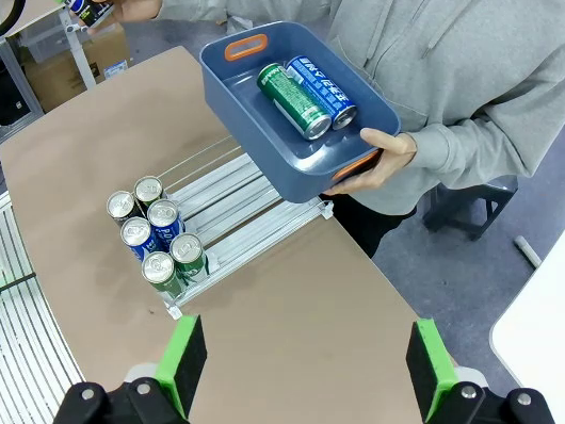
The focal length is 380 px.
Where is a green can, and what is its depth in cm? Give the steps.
Position in the image: (308, 117)
Edge pixels: (282, 112), (304, 90)
Span in pixels = sqrt((304 - 282)^2 + (112 - 90)^2) = 31 px
True span: about 4.7 cm
Depth = focal length * true span / span in pixels = 380 * 4.7 / 31 = 57.6 cm
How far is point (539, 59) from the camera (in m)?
0.427
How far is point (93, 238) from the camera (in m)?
0.716
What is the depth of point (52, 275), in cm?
67.1
